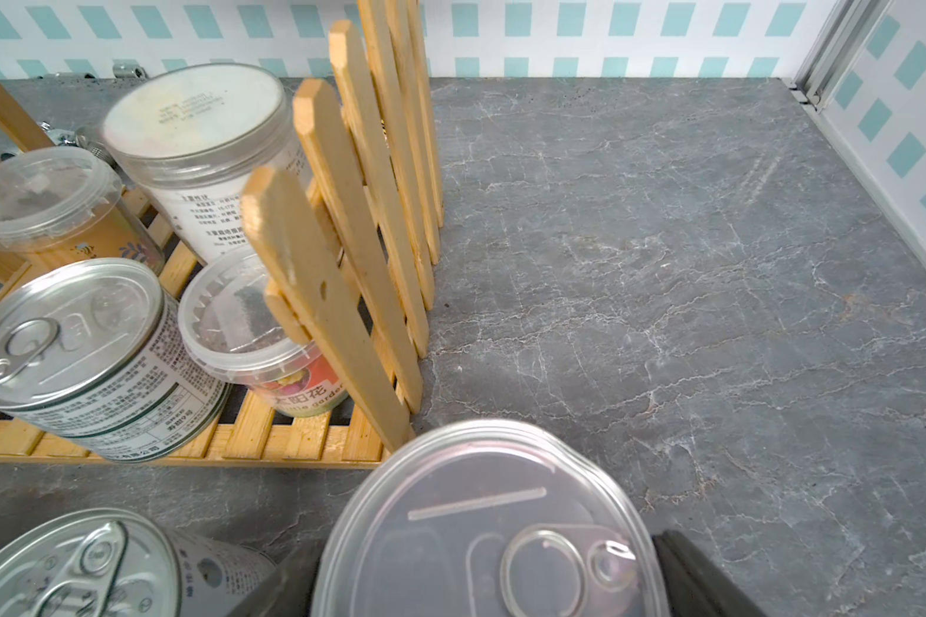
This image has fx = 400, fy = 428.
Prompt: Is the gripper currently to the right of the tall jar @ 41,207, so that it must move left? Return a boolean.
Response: true

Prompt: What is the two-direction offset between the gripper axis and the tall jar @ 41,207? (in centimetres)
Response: left 25.9 centimetres and up 5.1 centimetres

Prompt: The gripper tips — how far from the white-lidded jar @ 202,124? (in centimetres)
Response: approx. 23.1 centimetres

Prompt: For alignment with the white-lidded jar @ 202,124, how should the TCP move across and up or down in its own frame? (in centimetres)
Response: left 14.5 centimetres and up 9.1 centimetres

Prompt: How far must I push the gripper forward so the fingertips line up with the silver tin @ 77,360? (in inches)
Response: approx. 3.4 inches

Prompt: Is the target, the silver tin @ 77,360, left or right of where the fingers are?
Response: left

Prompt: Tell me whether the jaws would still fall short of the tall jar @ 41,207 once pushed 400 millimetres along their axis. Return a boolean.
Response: false

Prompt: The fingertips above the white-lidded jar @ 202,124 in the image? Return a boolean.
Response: false

